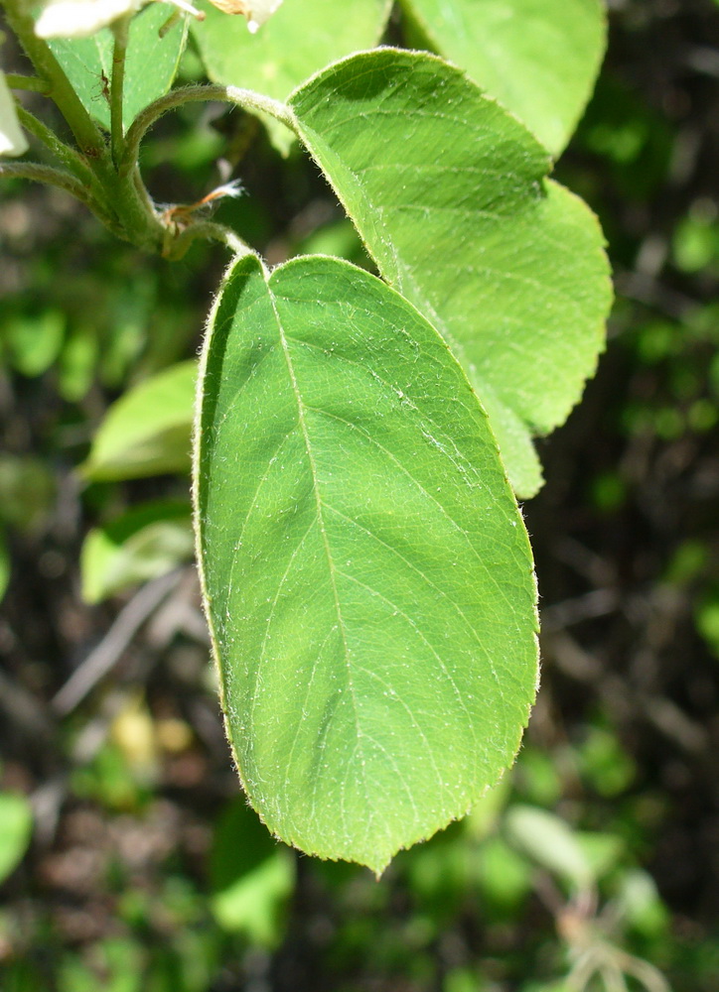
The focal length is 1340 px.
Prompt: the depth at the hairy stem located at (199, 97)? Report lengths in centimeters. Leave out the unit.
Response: 9.1

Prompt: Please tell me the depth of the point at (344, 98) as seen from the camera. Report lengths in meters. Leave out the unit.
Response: 0.091

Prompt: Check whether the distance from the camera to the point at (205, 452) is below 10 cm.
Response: yes

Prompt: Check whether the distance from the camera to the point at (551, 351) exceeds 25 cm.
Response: no

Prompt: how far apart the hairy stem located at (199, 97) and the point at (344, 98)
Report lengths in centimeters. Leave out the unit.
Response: 1.0

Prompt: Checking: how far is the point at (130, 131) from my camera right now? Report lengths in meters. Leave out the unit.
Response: 0.090

